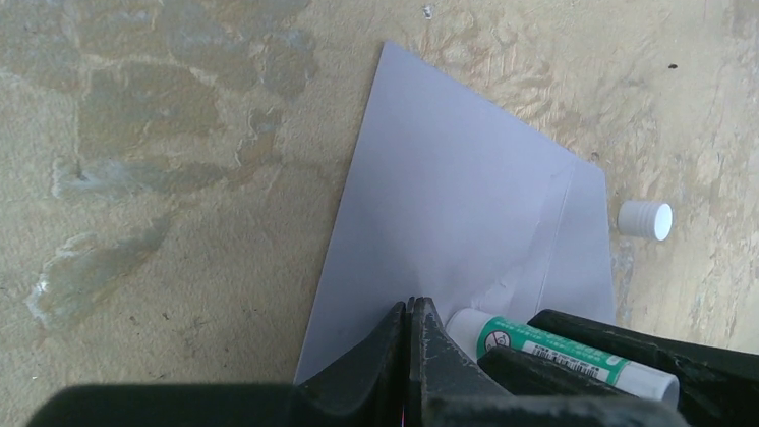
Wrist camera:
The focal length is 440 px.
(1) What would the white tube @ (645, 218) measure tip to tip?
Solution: around 26 mm
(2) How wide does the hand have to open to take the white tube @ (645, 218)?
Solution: around 19 mm
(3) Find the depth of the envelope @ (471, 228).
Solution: around 168 mm
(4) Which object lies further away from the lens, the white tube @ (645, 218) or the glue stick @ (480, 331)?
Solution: the white tube
